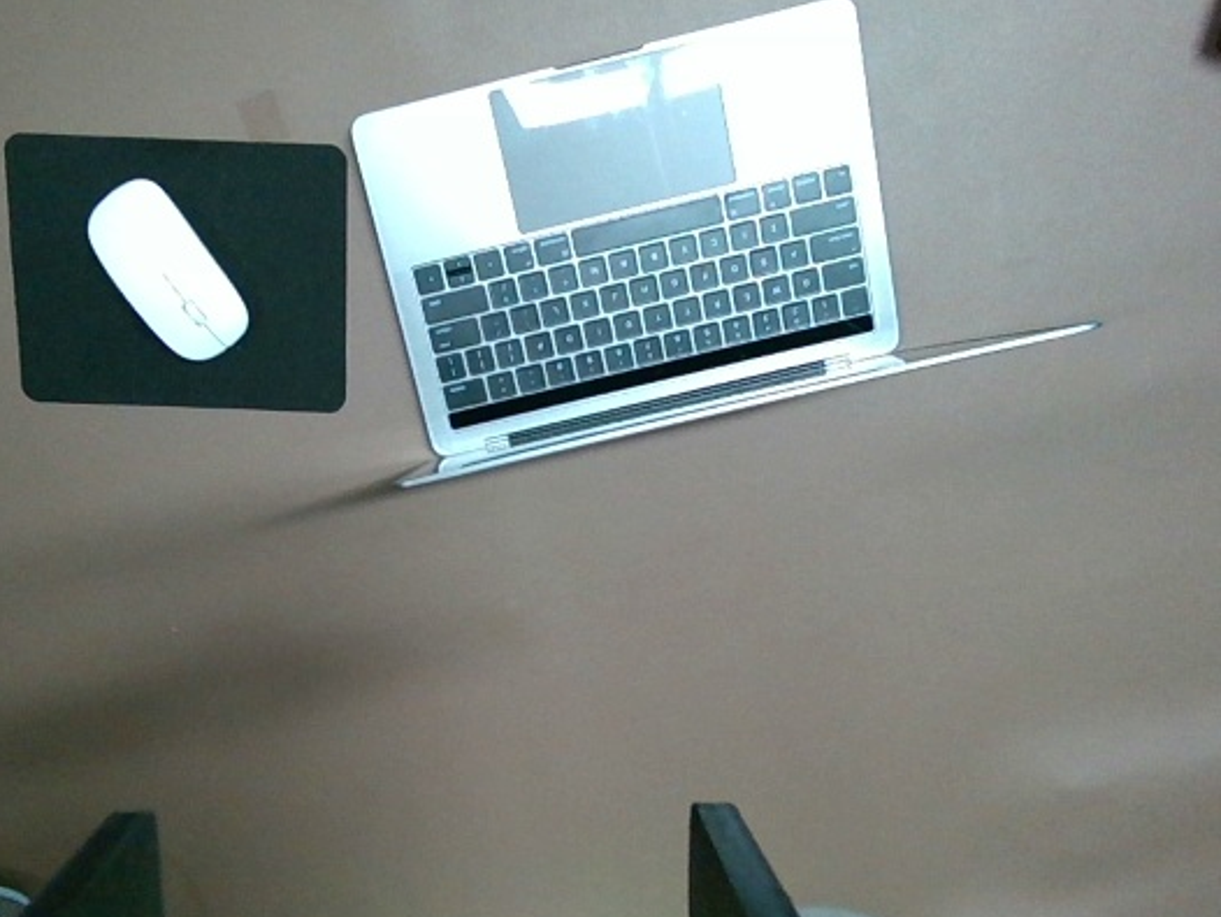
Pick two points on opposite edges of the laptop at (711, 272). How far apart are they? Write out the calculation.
Real span ≈ 22.4 cm
Endpoints: (658, 43), (743, 407)
Apparent span = √((743 − 658)² + (407 − 43)²) = 374 px
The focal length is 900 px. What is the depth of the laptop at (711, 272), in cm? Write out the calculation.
Depth = focal length × real span / apparent span = 900 × 22.4 / 374 = 53.9 cm
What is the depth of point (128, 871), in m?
0.137
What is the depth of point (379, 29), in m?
0.523
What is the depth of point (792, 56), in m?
0.526
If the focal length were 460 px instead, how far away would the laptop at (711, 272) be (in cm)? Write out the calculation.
Depth = focal length × real span / apparent span = 460 × 22.4 / 374 = 27.6 cm
